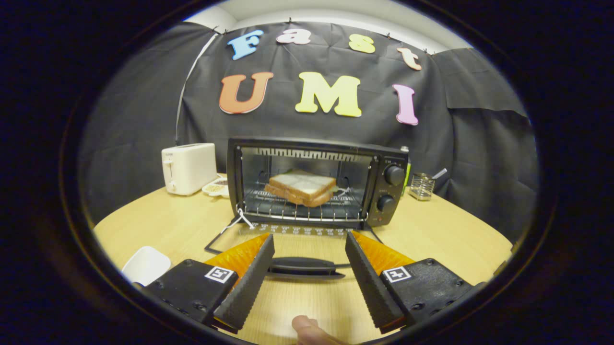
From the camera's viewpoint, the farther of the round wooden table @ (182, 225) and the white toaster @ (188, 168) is the white toaster.
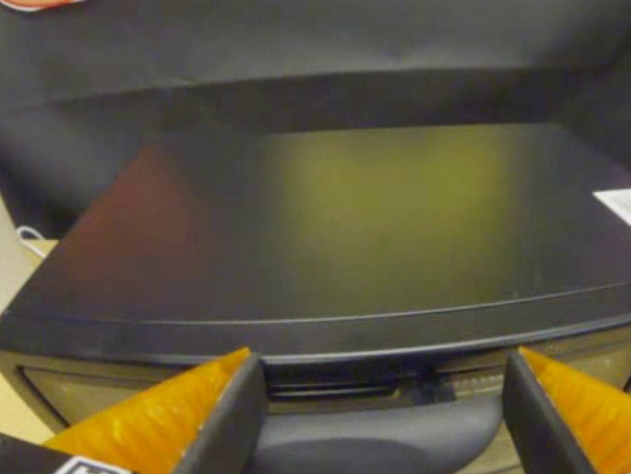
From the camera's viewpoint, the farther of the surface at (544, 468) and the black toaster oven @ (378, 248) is the black toaster oven @ (378, 248).
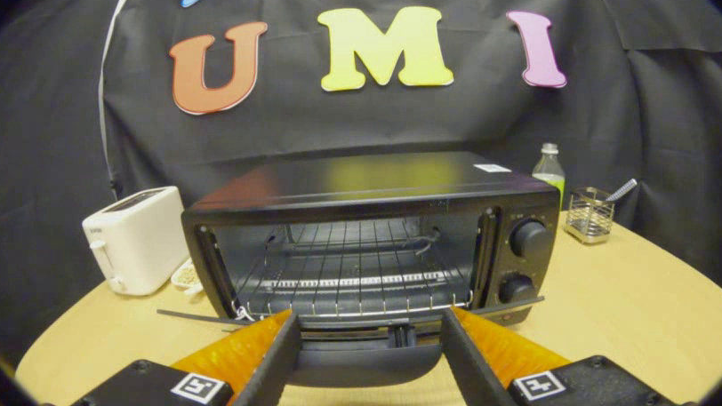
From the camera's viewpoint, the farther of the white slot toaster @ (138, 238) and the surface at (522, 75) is the surface at (522, 75).
